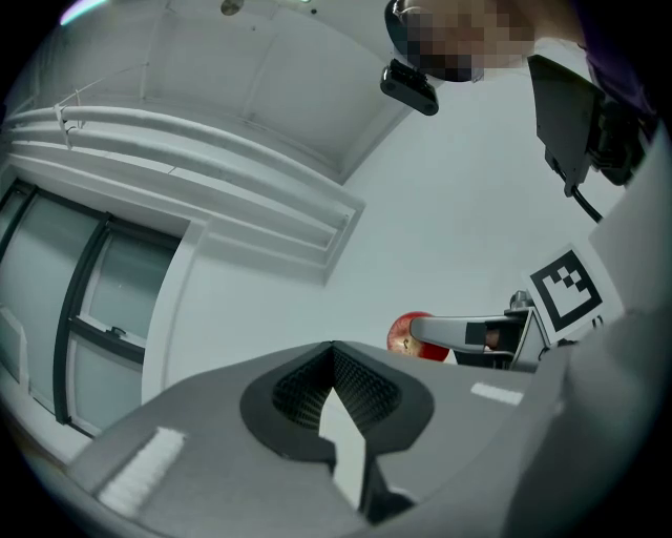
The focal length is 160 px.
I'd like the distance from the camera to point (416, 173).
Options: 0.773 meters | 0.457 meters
0.773 meters

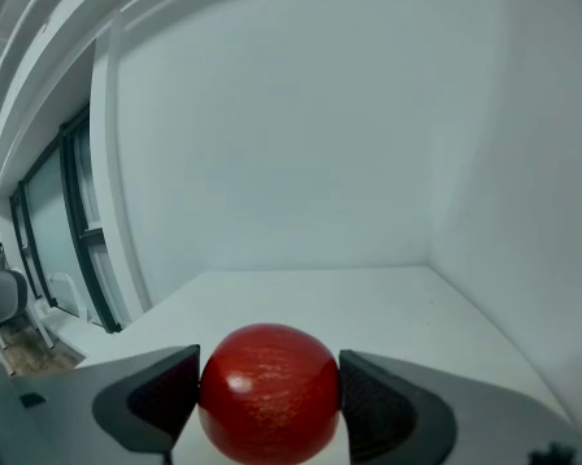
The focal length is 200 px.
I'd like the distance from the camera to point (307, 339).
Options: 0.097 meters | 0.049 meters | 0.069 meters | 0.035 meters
0.097 meters

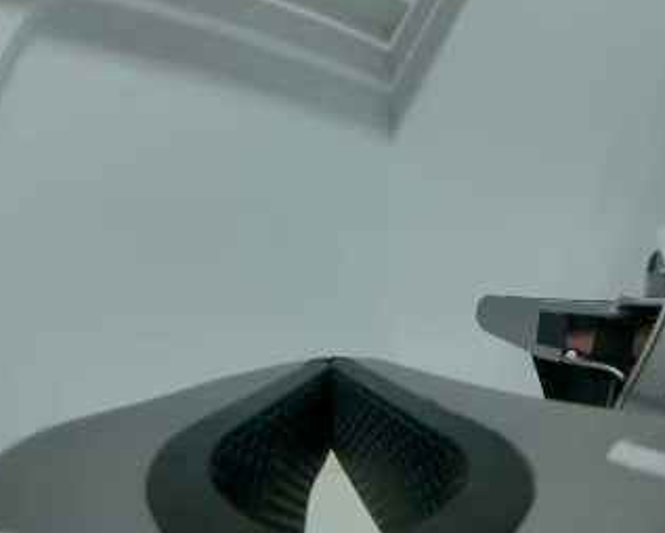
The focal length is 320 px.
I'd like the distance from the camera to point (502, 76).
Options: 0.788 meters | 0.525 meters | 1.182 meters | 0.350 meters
0.525 meters

